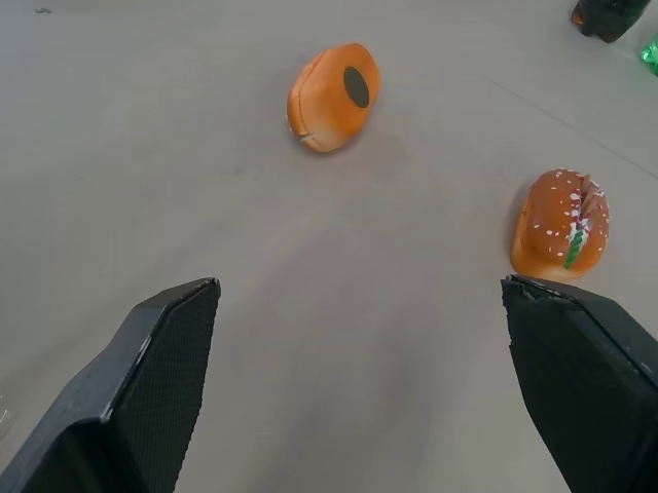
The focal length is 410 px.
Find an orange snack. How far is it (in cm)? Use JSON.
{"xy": [332, 97], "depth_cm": 24.3}
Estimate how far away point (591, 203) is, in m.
0.23
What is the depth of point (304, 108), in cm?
23.9
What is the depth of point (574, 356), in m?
0.07
